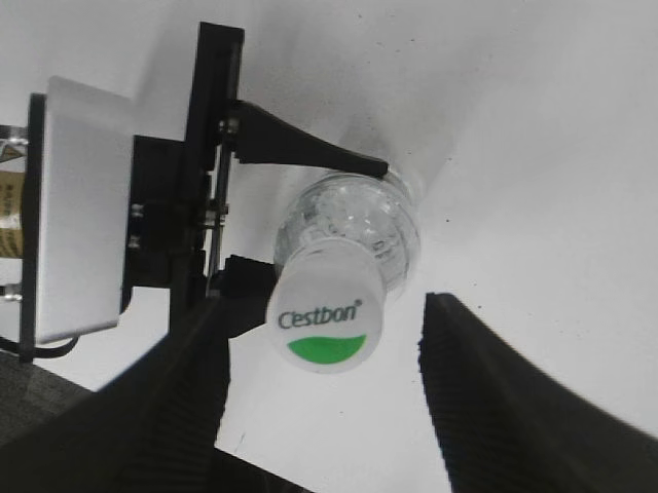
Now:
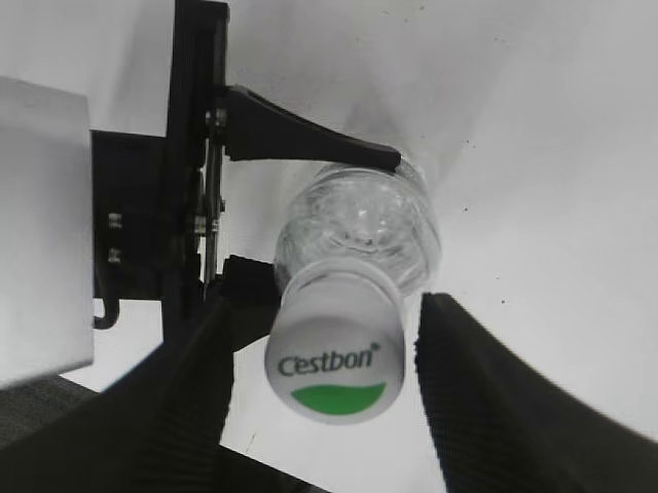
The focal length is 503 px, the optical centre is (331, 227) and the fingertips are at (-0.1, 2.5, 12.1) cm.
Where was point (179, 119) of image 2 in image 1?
[196, 127]
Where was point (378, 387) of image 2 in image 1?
[360, 338]
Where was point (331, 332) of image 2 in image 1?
[323, 291]
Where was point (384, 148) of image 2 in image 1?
[374, 159]
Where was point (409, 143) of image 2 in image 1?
[397, 159]
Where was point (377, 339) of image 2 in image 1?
[361, 296]
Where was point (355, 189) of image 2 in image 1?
[347, 191]
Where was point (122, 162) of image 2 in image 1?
[146, 161]
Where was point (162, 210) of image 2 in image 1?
[178, 203]
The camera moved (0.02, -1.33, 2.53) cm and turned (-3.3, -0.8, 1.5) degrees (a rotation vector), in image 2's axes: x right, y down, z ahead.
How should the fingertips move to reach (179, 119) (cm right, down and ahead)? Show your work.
Same point in image 1: (196, 127)
Lens distortion: small
With the camera's turn undone = (196, 127) rotated by (3.3, 0.8, -1.5) degrees = (199, 100)
Parallax in x = 199 - 179 = 20 px
Pixels from centre = 199 - 331 = -132 px
Depth = (focal length * move right - pixels from centre * move ahead) / parallax = (503 * 0.02 - (-132) * 2.53) / 20 = (10.06 - (-333.96)) / 20 = 344.02 / 20 = 17.2 cm
Right of the camera = (x - centre x) * depth / focal length = (179 - 331) * 17.2 / 503 = -5.2 cm
Down from the camera = (y - centre y) * depth / focal length = (119 - 227) * 17.2 / 503 = -3.7 cm
Offset = (right, down, depth) - fingertips = (-5.2, -3.7, 17.2) - (-0.1, 2.5, 12.1) = (-5.1, -6.2, 5.1) cm
Between the fingers? no
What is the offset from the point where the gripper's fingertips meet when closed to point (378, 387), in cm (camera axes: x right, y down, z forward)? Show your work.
Same point in image 1: (360, 338)
Lens distortion: small
With the camera's turn undone = (360, 338) rotated by (3.3, 0.8, -1.5) degrees = (369, 307)
Parallax in y = 307 - 387 = -80 px
Pixels from centre = 307 - 227 = 80 px
Depth = (focal length * move down - pixels from centre * move ahead) / parallax = (503 * (-1.33) - 80 * 2.53) / (-80) = (-668.99 - 202.4) / (-80) = -871.39 / (-80) = 10.9 cm
Right of the camera = (x - centre x) * depth / focal length = (378 - 331) * 10.9 / 503 = 1.0 cm
Down from the camera = (y - centre y) * depth / focal length = (387 - 227) * 10.9 / 503 = 3.5 cm
Offset = (right, down, depth) - fingertips = (1.0, 3.5, 10.9) - (-0.1, 2.5, 12.1) = (1.1, 1.0, -1.2) cm
Between the fingers? yes
